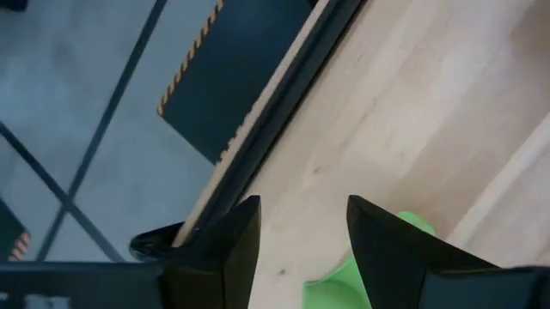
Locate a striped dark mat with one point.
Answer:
[232,86]

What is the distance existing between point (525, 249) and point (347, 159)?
12.6 cm

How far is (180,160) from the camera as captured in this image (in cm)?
135.1

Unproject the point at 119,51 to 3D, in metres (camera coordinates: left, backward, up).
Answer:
(0.889, -1.545, 0.595)

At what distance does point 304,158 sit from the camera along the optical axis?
0.231 m

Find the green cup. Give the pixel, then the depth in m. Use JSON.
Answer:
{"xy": [337, 290], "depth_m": 0.206}

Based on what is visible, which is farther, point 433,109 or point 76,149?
point 76,149

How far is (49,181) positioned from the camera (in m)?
1.733

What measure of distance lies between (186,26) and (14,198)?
1694mm

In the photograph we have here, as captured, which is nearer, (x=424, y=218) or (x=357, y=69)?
(x=424, y=218)

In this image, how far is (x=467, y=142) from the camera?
0.625ft

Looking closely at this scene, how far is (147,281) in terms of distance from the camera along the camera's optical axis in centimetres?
3.6

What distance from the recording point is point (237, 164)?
23.4cm

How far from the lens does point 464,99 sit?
0.192 metres

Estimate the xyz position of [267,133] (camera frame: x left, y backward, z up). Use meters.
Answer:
(0.008, -0.229, 0.019)

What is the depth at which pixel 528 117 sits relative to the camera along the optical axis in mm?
179

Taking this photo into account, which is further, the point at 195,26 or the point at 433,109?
the point at 195,26

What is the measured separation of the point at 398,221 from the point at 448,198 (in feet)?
0.458

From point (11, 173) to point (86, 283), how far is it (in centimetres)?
259.0
